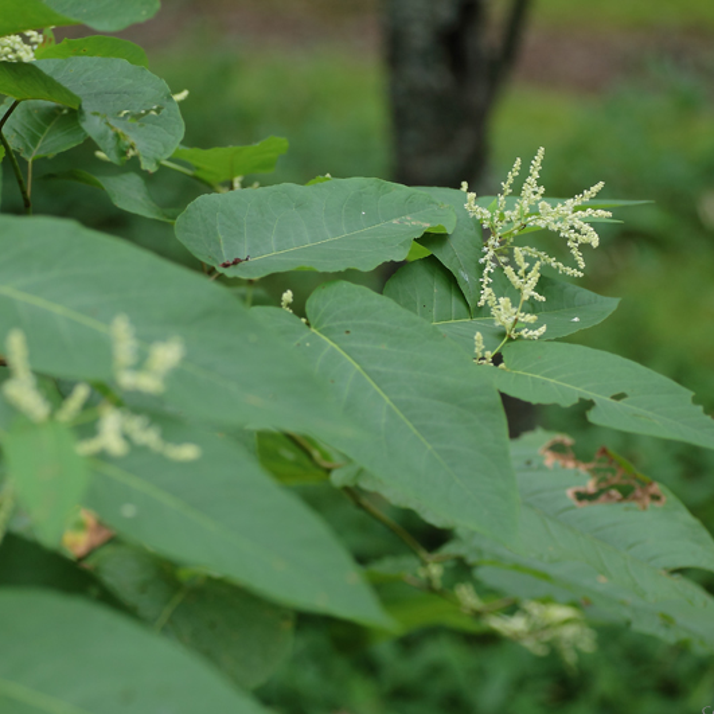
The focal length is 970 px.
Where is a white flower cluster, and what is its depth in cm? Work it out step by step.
Pixel: (108, 412)
Edges: (11, 375), (201, 448)
Apparent span = sqrt((201 - 11)**2 + (448 - 375)**2) = 204 px
True span ~ 5.8 cm
Depth = focal length * true span / apparent span = 970 * 5.8 / 204 = 27.6 cm
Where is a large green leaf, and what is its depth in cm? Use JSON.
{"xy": [101, 289], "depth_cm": 30.3}
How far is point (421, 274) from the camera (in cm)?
45.0
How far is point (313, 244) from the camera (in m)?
0.43
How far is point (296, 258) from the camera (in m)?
0.41
